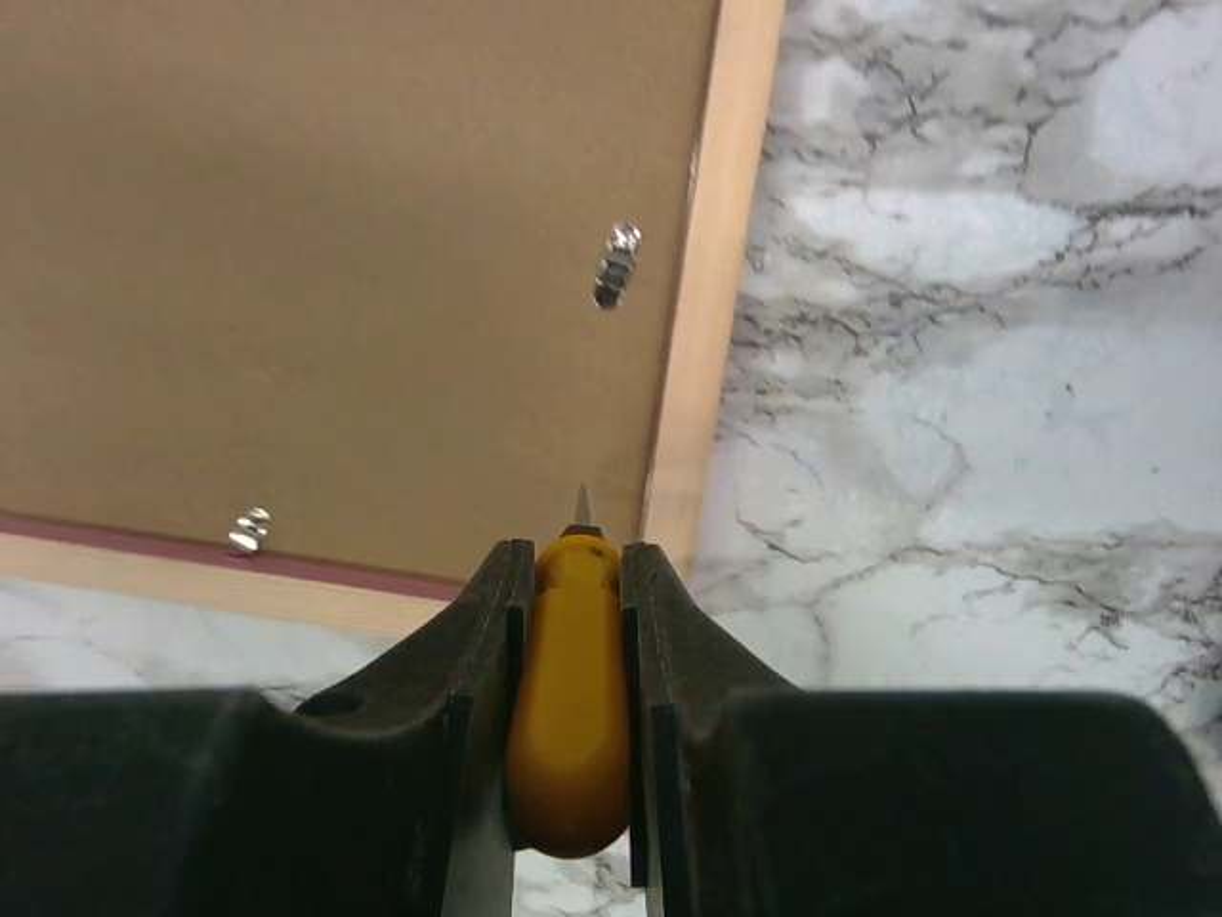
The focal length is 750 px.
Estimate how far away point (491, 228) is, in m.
0.20
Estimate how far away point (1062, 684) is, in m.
0.24
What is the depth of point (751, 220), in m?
0.21
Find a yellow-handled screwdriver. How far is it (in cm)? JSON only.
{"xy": [566, 755], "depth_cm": 8.8}
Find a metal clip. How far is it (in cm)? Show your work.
Location: (617, 266)
Edge pixels: (605, 307), (630, 223)
Span in the image = sqrt((630 - 605)**2 + (307 - 223)**2) = 88 px
True span ~ 2.3 cm
Distance = focal length * true span / span in the image = 750 * 2.3 / 88 = 19.6 cm
